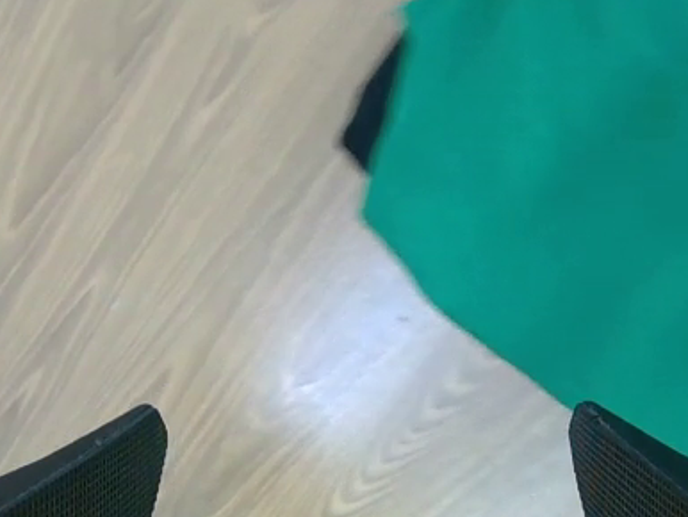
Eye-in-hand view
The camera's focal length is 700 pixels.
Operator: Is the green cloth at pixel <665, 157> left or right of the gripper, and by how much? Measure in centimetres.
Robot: right by 10.1
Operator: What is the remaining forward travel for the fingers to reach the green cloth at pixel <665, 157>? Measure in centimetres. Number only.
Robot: 11.6
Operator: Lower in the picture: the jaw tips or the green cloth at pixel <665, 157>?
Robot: the jaw tips
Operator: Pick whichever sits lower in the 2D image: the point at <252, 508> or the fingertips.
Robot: the point at <252, 508>
